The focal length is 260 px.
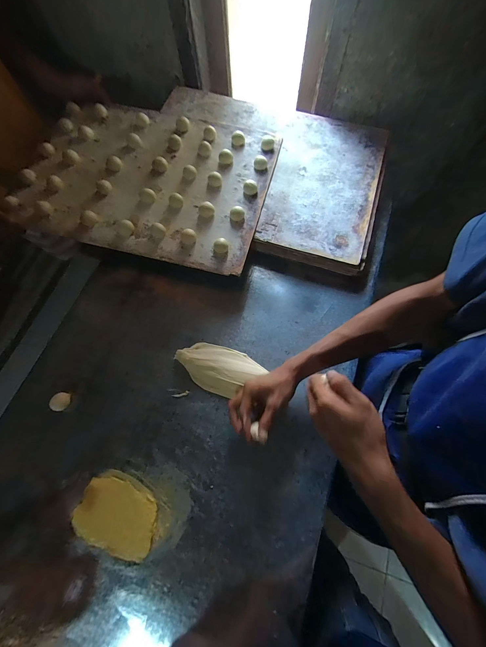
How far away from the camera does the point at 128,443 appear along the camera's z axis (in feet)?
1.615

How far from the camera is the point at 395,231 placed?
995 mm

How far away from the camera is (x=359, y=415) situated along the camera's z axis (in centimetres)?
29.4

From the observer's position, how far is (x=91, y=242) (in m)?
0.581

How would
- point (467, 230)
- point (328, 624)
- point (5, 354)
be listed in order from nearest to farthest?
1. point (467, 230)
2. point (328, 624)
3. point (5, 354)

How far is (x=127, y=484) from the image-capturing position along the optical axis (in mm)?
464

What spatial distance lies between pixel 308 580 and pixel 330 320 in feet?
1.474

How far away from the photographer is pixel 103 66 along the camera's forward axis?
82.7 cm

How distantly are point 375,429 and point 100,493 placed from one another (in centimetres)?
47.0

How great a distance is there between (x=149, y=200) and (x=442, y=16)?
702mm

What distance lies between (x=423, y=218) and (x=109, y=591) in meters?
1.303

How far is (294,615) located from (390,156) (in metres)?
1.040

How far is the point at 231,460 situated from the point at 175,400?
0.509ft

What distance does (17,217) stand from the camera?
1.983 feet

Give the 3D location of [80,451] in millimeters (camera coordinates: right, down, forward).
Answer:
(-301, 238, 489)

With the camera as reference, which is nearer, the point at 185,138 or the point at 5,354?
the point at 185,138

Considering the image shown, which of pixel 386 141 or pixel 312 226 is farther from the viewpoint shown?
pixel 386 141

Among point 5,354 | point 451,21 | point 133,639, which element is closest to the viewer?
point 133,639

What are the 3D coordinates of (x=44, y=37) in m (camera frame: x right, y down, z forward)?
(-0.594, -0.861, 0.784)

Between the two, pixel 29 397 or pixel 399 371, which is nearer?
pixel 399 371

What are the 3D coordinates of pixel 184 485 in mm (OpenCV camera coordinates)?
(-103, 288, 460)

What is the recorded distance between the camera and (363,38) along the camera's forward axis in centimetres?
56.0

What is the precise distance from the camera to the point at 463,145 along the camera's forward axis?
66.3cm
